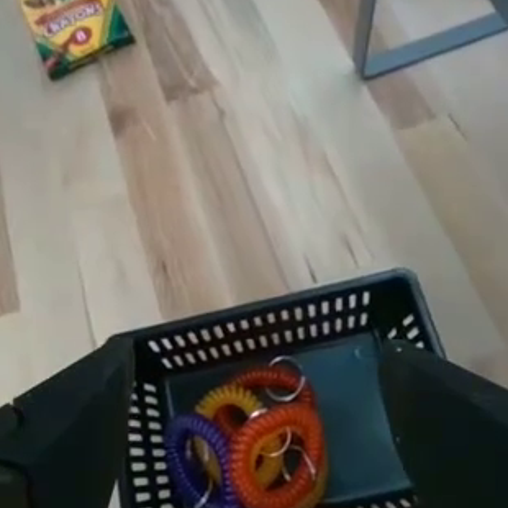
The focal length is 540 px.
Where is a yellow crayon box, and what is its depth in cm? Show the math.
Position in the image: (77, 22)
Endpoints: (35, 35), (113, 2)
Size in pixels = sqrt((113 - 35)^2 + (35 - 2)^2) = 85 px
Actual size ≈ 6.7 cm
Depth = focal length * actual size / size in pixels = 540 * 6.7 / 85 = 42.6 cm
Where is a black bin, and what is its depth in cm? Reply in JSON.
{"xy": [325, 325], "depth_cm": 28.5}
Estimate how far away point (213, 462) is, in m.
0.266
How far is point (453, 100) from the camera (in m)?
0.345
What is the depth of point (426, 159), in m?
0.333
